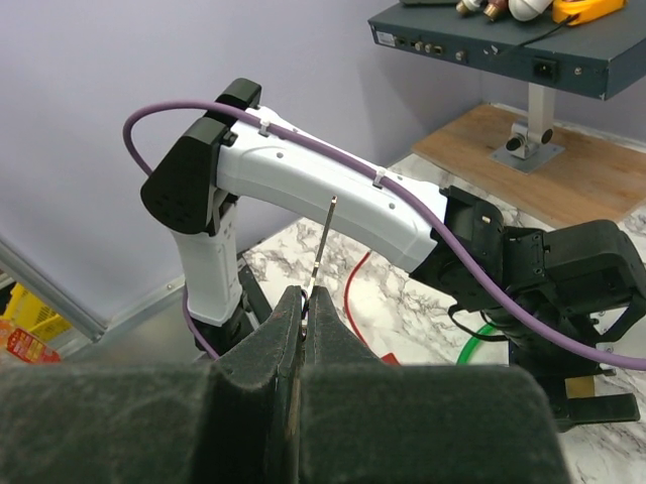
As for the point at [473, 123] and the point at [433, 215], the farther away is the point at [473, 123].
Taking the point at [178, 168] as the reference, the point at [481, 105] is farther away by 63.1 centimeters.
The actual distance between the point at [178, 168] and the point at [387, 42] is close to 51.2 centimeters.
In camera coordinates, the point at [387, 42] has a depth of 67.3 centimeters.
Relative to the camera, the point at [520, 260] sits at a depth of 31.5 centimeters.
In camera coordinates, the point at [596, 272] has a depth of 28.5 centimeters.
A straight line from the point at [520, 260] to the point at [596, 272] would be 5.1 centimeters long.
